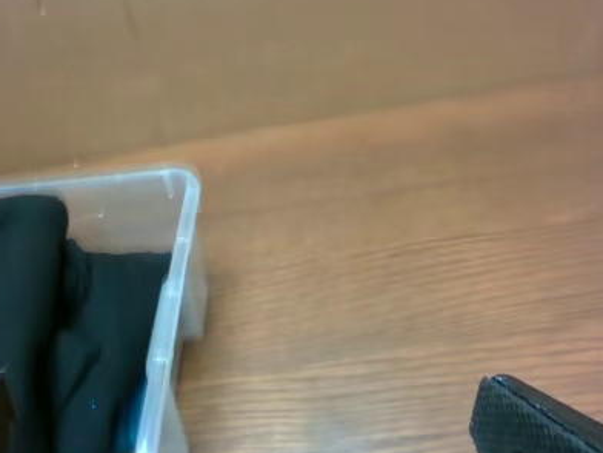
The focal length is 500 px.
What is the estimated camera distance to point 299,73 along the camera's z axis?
2.220 ft

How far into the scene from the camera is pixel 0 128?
0.641 meters

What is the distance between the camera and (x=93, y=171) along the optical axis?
67.9 cm

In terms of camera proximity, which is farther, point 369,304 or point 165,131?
point 165,131

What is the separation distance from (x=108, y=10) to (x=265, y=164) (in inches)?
10.61

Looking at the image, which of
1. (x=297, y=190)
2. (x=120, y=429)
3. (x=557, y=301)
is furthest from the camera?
(x=297, y=190)

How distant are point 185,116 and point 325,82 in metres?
0.200

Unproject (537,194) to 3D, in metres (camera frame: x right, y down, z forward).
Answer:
(0.259, -0.035, 0.587)

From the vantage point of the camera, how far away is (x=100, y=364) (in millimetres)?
351

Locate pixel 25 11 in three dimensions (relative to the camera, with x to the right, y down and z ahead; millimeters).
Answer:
(-328, -256, 551)

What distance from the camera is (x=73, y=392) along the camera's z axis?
1.098 feet

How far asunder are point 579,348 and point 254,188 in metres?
0.370

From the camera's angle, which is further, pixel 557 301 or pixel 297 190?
pixel 297 190

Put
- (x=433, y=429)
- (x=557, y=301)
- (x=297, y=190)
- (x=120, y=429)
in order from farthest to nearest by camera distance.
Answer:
(x=297, y=190) → (x=557, y=301) → (x=433, y=429) → (x=120, y=429)

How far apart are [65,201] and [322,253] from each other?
265mm

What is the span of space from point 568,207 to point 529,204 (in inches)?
1.47

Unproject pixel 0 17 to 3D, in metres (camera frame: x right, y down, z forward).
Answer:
(-0.358, -0.249, 0.549)

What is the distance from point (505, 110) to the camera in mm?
705

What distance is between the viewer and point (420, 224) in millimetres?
562

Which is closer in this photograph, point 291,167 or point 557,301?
point 557,301

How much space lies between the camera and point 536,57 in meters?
0.734

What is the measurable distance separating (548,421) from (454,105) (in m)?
0.697

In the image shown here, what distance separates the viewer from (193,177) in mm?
433
